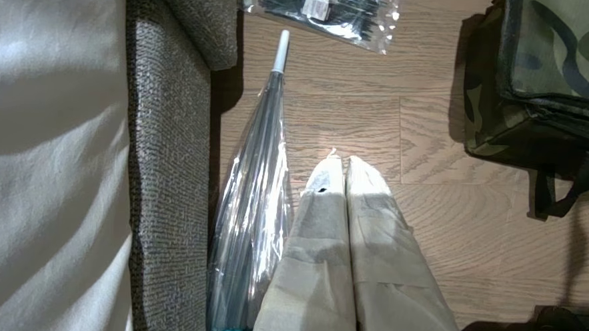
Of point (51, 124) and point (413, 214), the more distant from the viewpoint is point (413, 214).
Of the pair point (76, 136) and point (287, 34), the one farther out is point (287, 34).
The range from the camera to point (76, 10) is 24.1cm.
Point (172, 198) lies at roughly 37.4cm from the camera.
